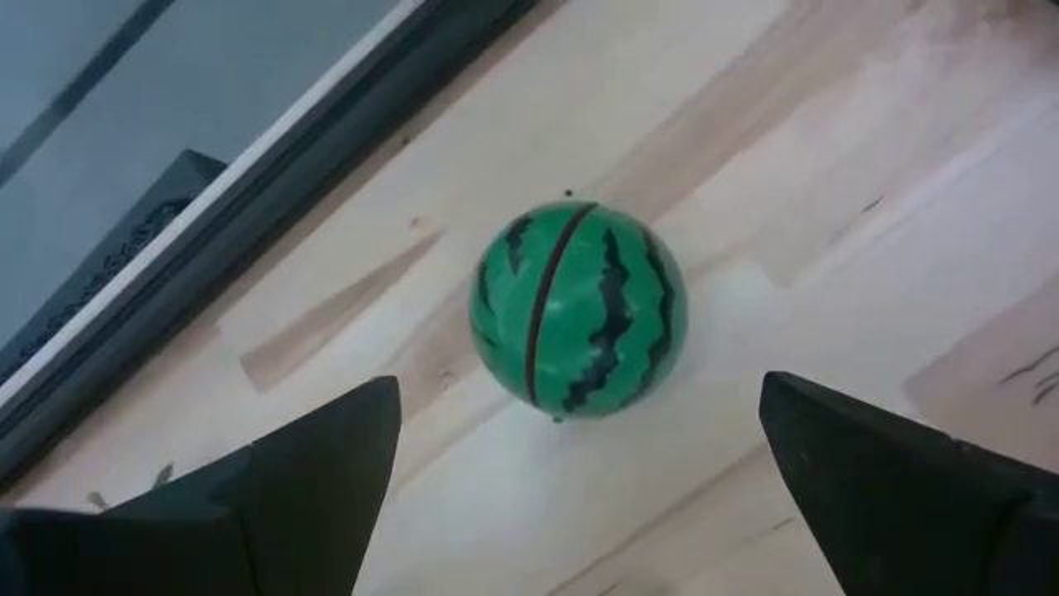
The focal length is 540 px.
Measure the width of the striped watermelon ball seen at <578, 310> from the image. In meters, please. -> 0.058 m or so.
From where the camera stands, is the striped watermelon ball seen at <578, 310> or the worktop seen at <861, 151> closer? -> That would be the striped watermelon ball.
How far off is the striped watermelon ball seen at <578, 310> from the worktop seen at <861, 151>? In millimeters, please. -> roughly 118 mm
